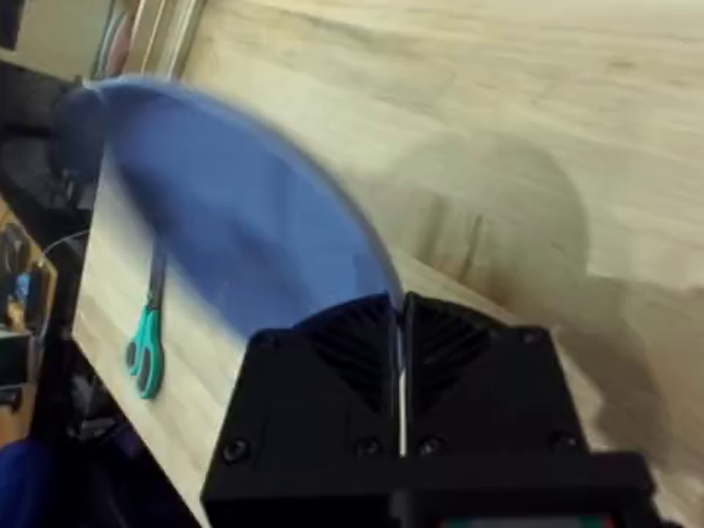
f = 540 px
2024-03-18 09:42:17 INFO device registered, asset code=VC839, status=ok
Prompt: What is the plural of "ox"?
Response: Oxen

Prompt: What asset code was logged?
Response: The logged asset code is VC839.

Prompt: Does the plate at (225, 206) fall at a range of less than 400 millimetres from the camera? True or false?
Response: true

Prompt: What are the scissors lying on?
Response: The scissors are lying on a light wooden surface.

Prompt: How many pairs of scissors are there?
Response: One pair

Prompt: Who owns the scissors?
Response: The photo can't show who owns the scissors.

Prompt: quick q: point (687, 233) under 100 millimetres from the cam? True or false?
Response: false

